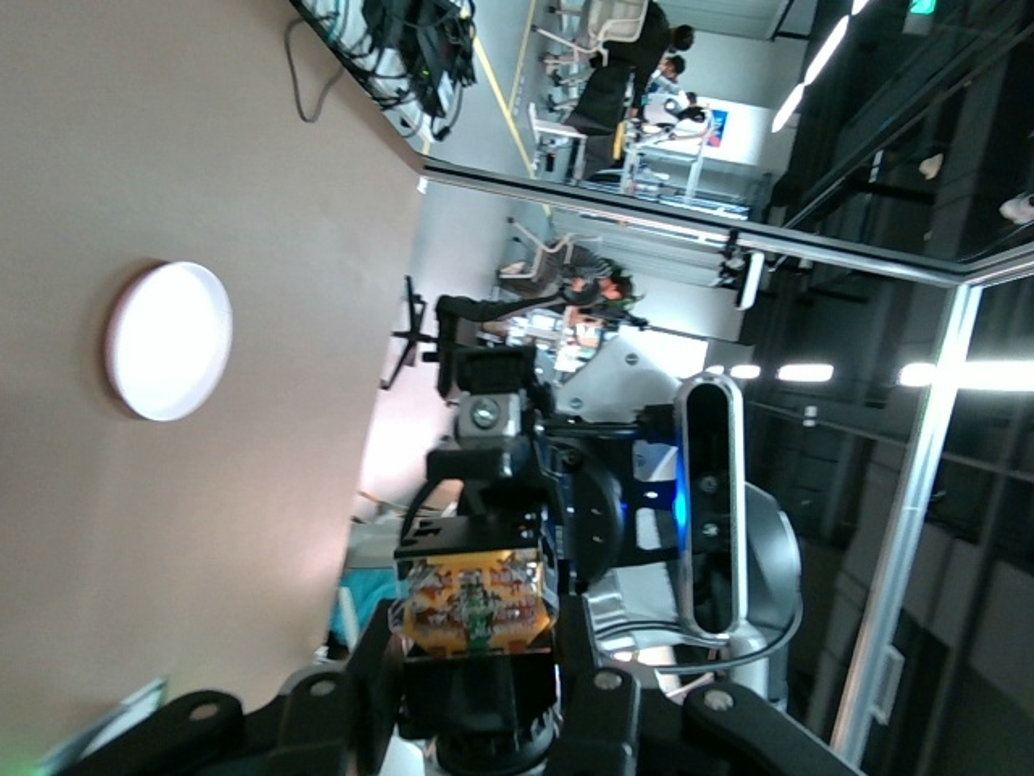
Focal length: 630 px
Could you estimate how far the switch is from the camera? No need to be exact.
14 cm

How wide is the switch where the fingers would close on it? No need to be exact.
2 cm

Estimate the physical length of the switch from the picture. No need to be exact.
3 cm

